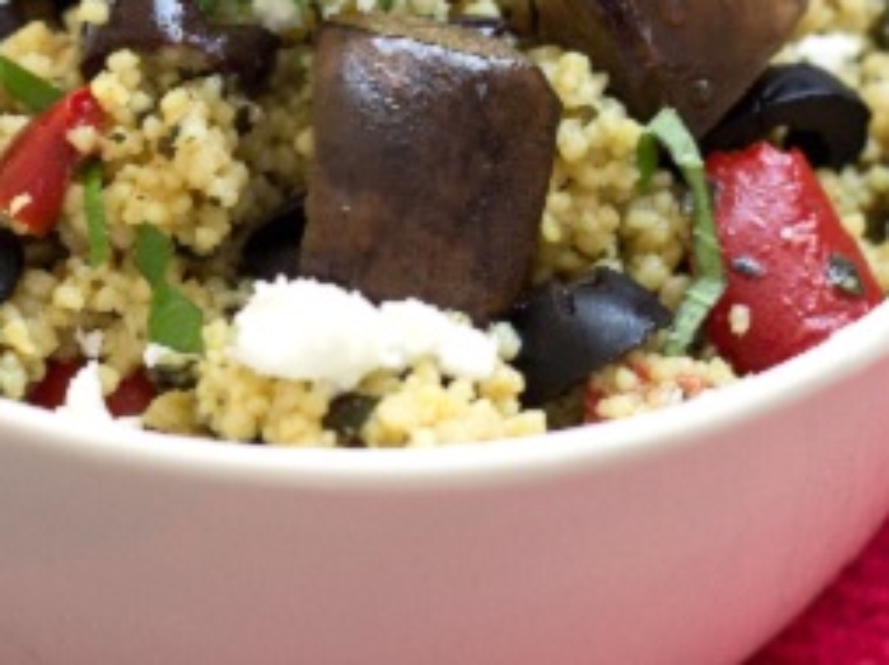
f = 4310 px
How broad is the diced eggplant piece at pixel [428, 162], in cm? Return JSON. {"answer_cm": 2}
